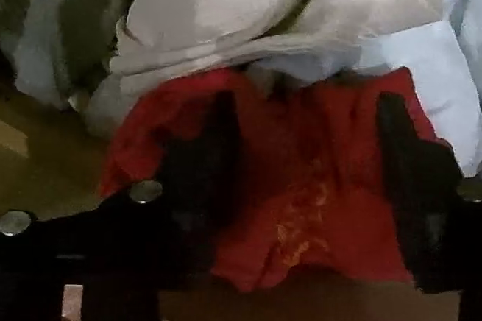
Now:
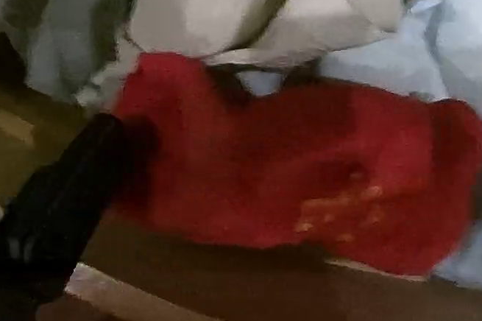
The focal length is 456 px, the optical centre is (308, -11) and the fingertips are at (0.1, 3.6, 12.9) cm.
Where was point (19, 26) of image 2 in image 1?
[6, 24]
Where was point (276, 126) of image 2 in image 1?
[316, 120]
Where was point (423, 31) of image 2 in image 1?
[449, 22]
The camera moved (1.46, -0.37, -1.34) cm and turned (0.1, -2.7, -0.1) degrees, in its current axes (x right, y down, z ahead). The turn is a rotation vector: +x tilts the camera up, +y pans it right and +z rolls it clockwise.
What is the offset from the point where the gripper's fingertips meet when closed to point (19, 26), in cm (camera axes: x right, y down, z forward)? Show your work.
Match in image 1: (6, 24)
Lens distortion: noticeable, but triangulation still works here
With the camera's turn undone = (6, 24) rotated by (-0.1, 2.7, 0.1) degrees = (36, 23)
Parallax in x = 36 − 19 = 17 px
Pixels from centre = 36 − 308 = -272 px
Depth = (focal length × move right − pixels from centre × move ahead) / parallax = (456 × 1.46 − (-272) × (-1.34)) / 17 = (665.76 − 364.48) / 17 = 301.28 / 17 = 17.7 cm
Right of the camera ≈ -13.2 cm
Down from the camera ≈ 1.7 cm
From the fingertips = (right, down, depth) − fingertips = (-13.2, 1.7, 17.7) − (0.1, 3.6, 12.9) = (-13.3, -1.9, 4.8) cm
Would the fingertips close on that exact spot? no
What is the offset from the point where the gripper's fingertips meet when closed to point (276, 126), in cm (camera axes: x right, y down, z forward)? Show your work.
Match in image 1: (316, 120)
Lens distortion: small
With the camera's turn undone = (316, 120) rotated by (-0.1, 2.7, 0.1) degrees = (337, 121)
Parallax in x = 337 − 276 = 61 px
Pixels from centre = 337 − 308 = 29 px
Depth = (focal length × move right − pixels from centre × move ahead) / parallax = (456 × 1.46 − 29 × (-1.34)) / 61 = (665.76 − (-38.86)) / 61 = 704.62 / 61 = 11.6 cm
Right of the camera = (x − centre x) × depth / focal length = (276 − 308) × 11.6 / 456 = -0.8 cm
Down from the camera = (y − centre y) × depth / focal length = (126 − (-11)) × 11.6 / 456 = 3.5 cm
From the fingertips = (right, down, depth) − fingertips = (-0.8, 3.5, 11.6) − (0.1, 3.6, 12.9) = (-0.9, -0.1, -1.3) cm
Would the fingertips close on that exact spot? yes
